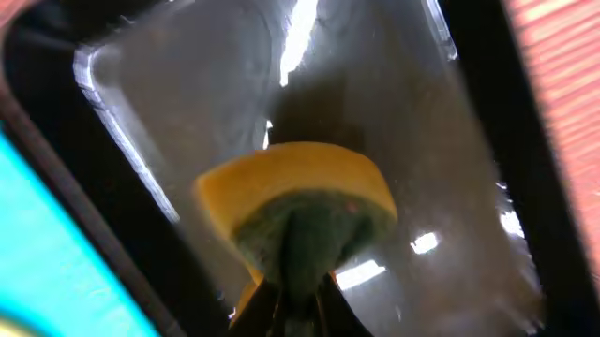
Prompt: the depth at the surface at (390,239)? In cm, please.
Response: ~17.6 centimetres

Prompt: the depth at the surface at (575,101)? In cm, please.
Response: ~15.5 centimetres

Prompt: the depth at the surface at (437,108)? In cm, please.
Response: ~15.7 centimetres

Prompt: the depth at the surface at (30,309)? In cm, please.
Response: ~20.3 centimetres

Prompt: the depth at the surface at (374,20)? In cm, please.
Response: ~14.8 centimetres

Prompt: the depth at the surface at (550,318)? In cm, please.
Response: ~17.2 centimetres

